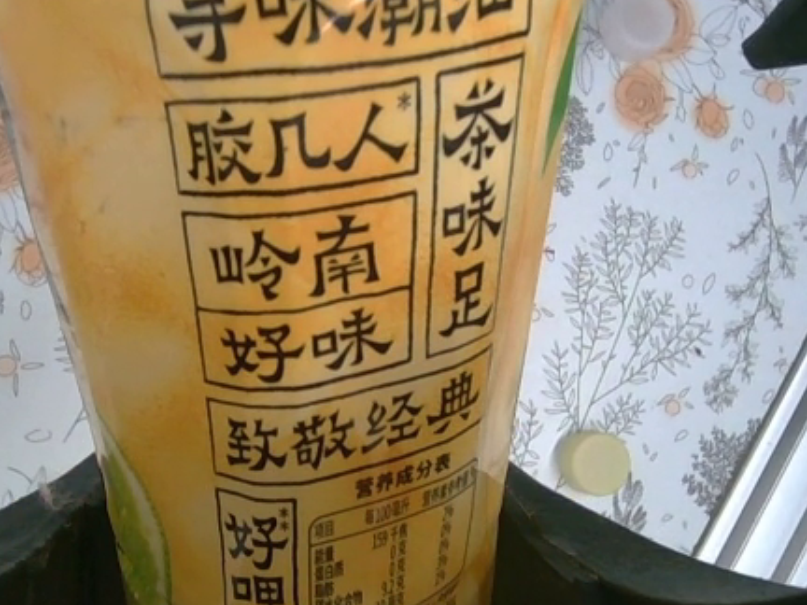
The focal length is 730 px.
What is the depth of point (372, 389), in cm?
6.5
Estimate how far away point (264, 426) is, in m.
0.07
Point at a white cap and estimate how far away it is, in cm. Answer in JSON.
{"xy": [639, 19], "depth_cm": 36.1}
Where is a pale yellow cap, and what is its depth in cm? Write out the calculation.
Pixel: (594, 458)
Opposite edges: (557, 463), (630, 463)
Span in pixels = 630 − 557 = 73 px
True span ≈ 3.6 cm
Distance = focal length × true span / span in pixels = 730 × 3.6 / 73 = 36.0 cm
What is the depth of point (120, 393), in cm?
7.0
